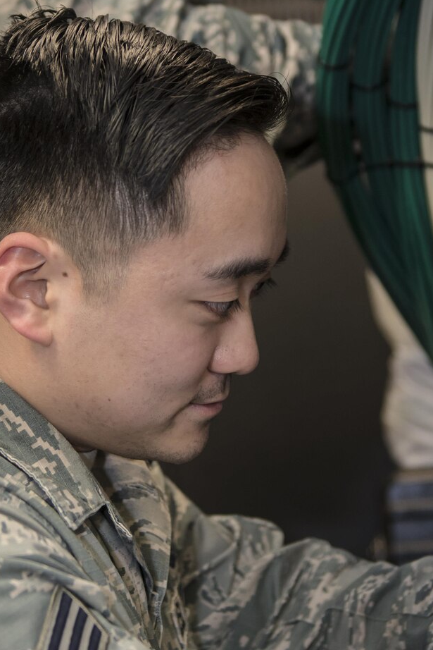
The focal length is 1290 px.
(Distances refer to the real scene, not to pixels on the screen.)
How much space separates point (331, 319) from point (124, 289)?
1.57 m

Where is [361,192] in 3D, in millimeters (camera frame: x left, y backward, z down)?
(-193, -1705, -175)

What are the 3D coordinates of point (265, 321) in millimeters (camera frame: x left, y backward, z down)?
(-96, -2522, -8)

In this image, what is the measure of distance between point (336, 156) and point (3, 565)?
96cm

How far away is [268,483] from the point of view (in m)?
2.51

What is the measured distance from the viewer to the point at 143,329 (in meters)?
1.02

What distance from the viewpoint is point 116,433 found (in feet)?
3.51

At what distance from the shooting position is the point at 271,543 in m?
1.37

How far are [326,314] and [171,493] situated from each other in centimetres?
123

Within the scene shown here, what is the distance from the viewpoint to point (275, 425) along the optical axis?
252cm

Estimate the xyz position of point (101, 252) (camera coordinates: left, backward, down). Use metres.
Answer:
(0.09, -1.02, -0.06)

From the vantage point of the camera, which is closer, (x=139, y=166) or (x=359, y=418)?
(x=139, y=166)

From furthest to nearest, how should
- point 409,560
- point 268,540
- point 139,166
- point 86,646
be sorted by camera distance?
point 409,560, point 268,540, point 139,166, point 86,646

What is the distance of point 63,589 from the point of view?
0.86 meters

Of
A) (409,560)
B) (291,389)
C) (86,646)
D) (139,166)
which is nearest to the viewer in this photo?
(86,646)

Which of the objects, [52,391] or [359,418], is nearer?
[52,391]

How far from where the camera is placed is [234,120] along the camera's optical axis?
1047 millimetres

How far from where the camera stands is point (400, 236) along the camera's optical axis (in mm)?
1668

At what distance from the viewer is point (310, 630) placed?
129 cm

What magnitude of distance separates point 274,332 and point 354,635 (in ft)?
4.20

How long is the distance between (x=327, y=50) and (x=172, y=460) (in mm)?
675

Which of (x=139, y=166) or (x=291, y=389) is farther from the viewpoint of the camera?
(x=291, y=389)

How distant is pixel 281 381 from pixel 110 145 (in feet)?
5.07
